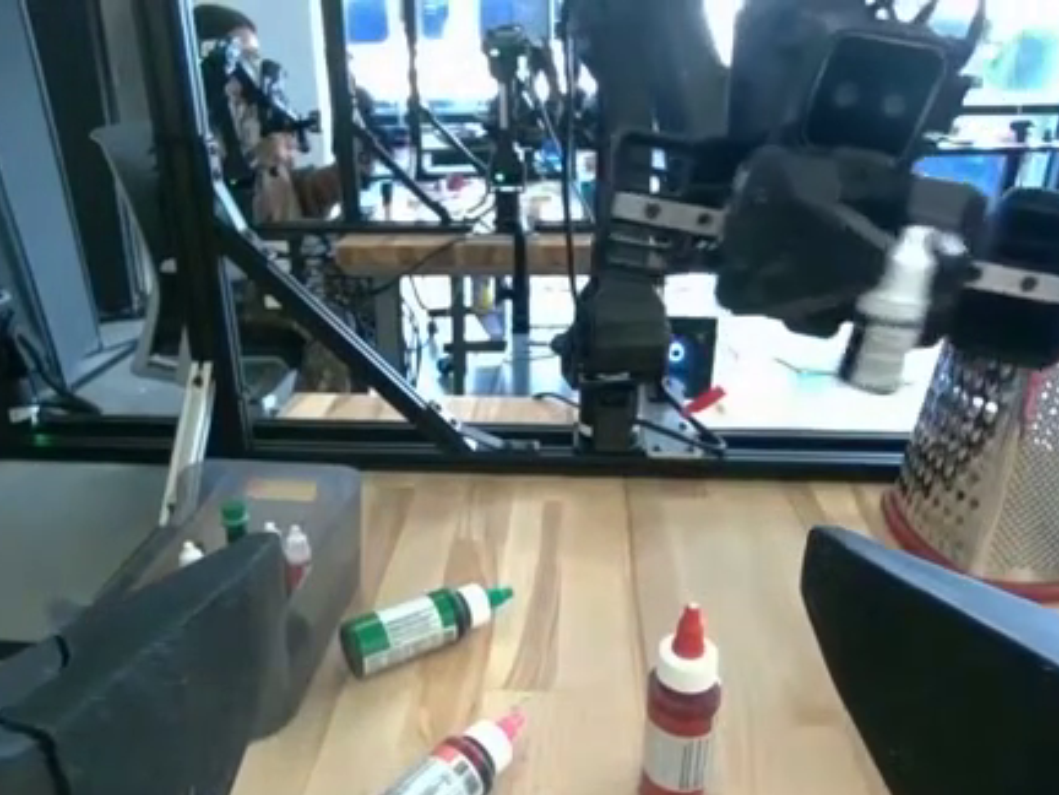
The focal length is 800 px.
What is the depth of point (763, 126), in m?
0.34
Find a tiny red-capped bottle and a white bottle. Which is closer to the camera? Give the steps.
Tiny red-capped bottle: at (685, 678), depth ≈ 36.6 cm
White bottle: at (893, 307), depth ≈ 22.5 cm
Compare the depths: 22.5 < 36.6
Closer: white bottle
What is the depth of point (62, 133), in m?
3.35
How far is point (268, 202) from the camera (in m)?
1.92
